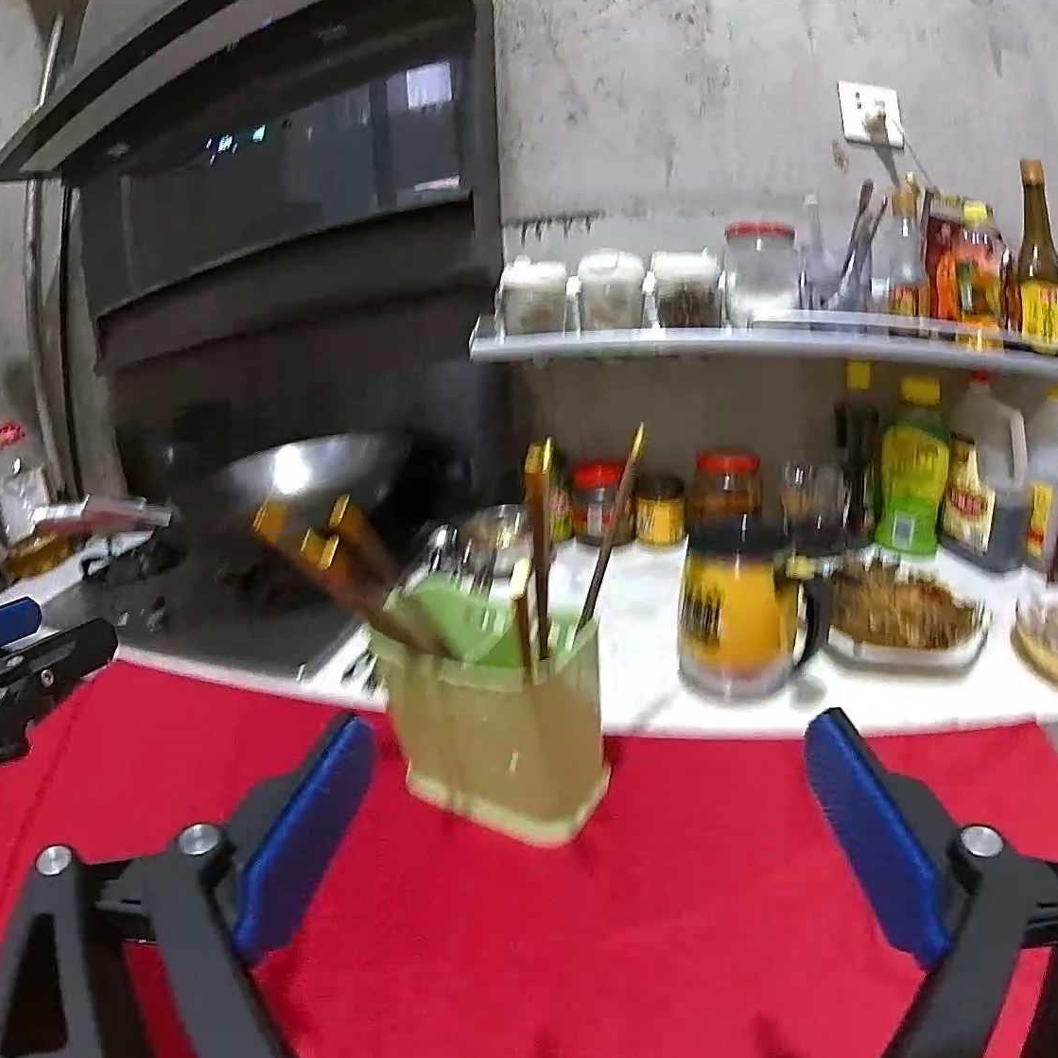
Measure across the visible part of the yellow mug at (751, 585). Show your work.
Actual span ≈ 15.0 cm
Edge pixels: (751, 519), (751, 698)
Span in the image = 698 − 519 = 179 px
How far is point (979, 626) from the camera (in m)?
0.49
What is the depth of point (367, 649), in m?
0.58
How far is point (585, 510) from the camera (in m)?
0.78
